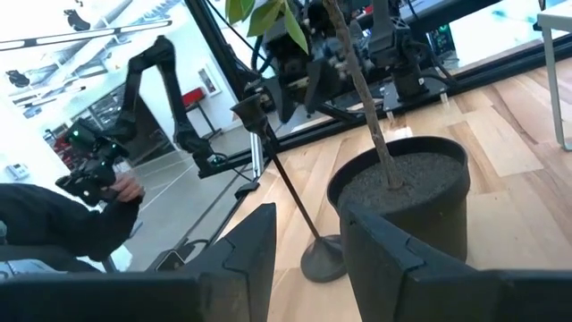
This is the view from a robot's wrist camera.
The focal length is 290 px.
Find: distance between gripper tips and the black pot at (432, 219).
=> 14 centimetres.
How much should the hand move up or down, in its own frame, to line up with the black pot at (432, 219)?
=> 6 centimetres down.
